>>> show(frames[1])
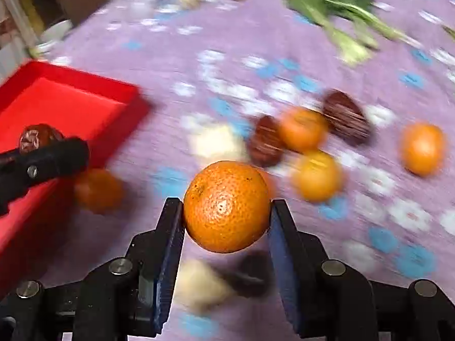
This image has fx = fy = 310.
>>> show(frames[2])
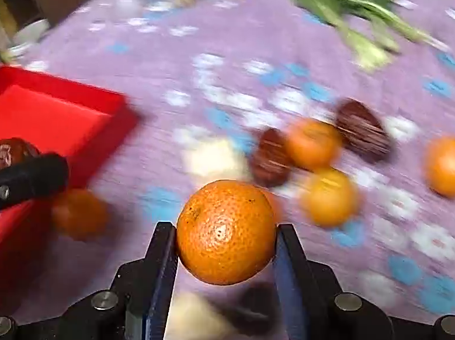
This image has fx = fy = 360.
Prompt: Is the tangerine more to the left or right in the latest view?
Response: right

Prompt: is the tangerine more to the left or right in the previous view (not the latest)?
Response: right

